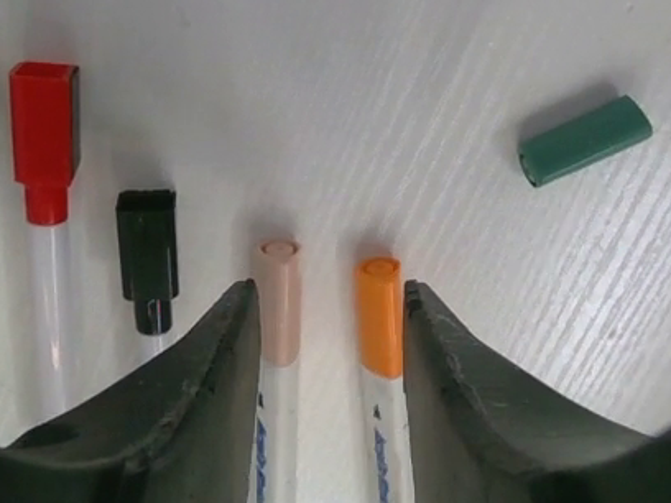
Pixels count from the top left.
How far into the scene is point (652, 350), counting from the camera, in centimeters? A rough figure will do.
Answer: 21 centimeters
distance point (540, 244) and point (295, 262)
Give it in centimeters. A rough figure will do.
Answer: 7 centimeters
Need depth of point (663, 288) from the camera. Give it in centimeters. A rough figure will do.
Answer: 20 centimeters
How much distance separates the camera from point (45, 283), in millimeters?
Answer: 169 millimeters
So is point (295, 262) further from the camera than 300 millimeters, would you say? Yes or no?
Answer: no
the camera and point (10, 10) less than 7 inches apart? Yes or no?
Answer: yes
